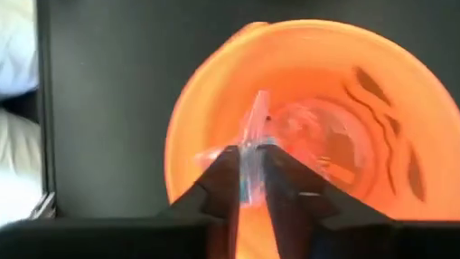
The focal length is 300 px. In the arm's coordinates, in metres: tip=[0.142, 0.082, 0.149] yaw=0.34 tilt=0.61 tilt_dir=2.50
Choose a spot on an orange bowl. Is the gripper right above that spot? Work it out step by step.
Orange bowl: pixel (329, 68)
Where the gripper would land: (302, 155)
Offset right in the image ≈ 0.027 m
Offset up in the image ≈ 0.056 m
Image right, in the arm's axes = (cos(yaw), sin(yaw)) = (cos(0.34), sin(0.34)) = (0.943, 0.333)
Image up, in the arm's axes = (-sin(yaw), cos(yaw)) = (-0.333, 0.943)
Move = offset right × image right + offset up × image up = 0.027 × (0.943, 0.333) + 0.056 × (-0.333, 0.943) = (0.007, 0.062) m
Target = tip + move = (0.142, 0.082) + (0.007, 0.062) = (0.149, 0.144) m
Distance to move = √(0.007² + 0.062²) = 0.062 m
Lined up (within 0.02 m)? 0.062 ≥ 0.02, so no
